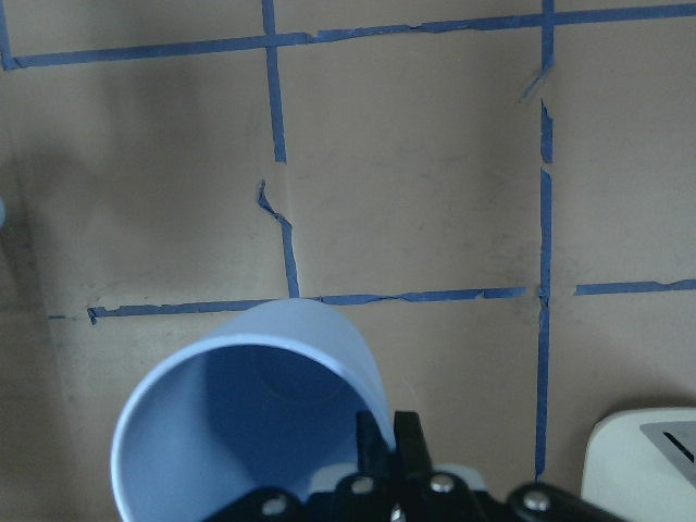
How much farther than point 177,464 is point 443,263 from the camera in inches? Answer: 12.1 inches
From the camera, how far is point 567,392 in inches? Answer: 19.3 inches
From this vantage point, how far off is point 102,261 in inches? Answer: 19.1 inches
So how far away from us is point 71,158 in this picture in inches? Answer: 18.3 inches
